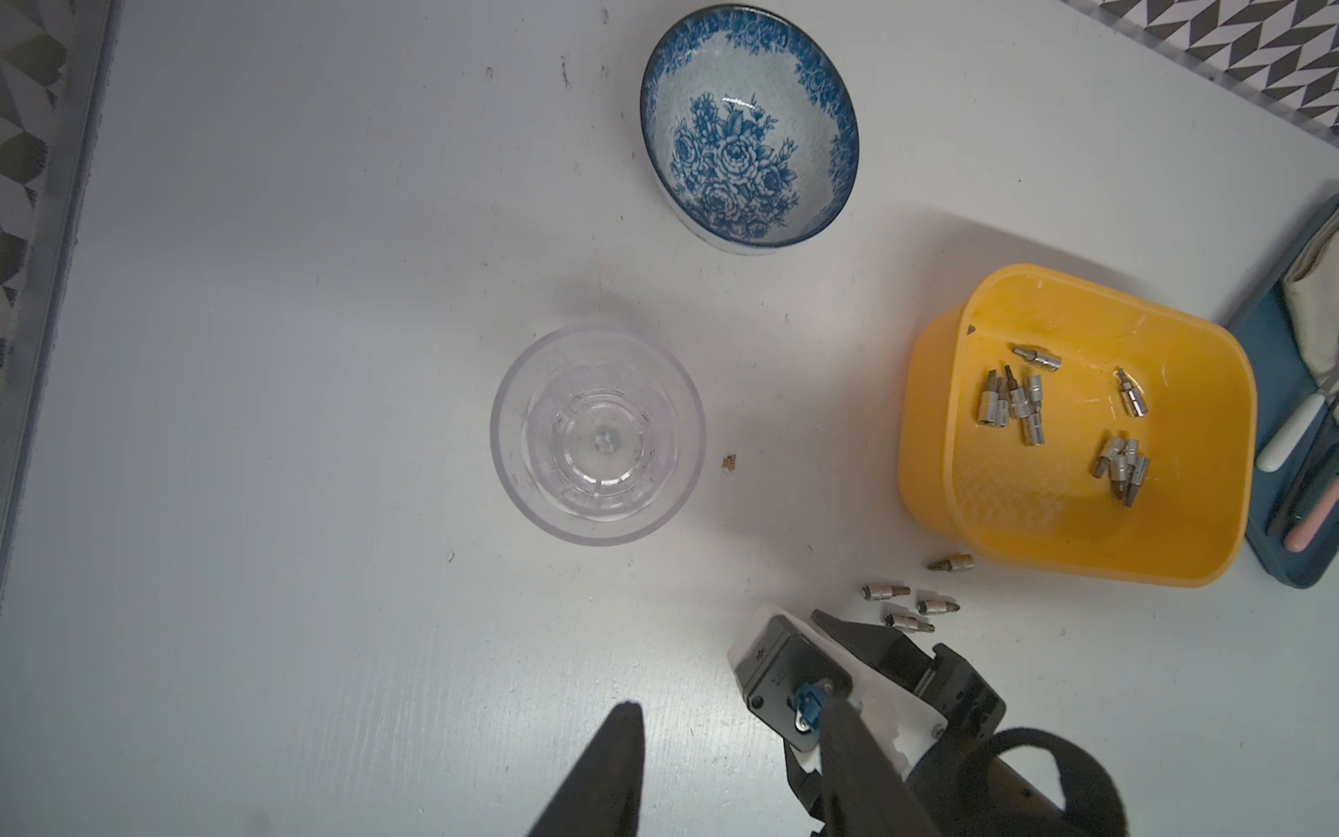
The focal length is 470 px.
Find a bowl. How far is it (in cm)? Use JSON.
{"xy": [750, 134], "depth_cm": 28.2}
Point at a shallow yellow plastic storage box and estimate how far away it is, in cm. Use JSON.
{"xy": [1015, 498], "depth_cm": 34.7}
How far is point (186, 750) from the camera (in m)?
0.223
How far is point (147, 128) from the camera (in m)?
0.226
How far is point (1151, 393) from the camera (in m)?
0.369
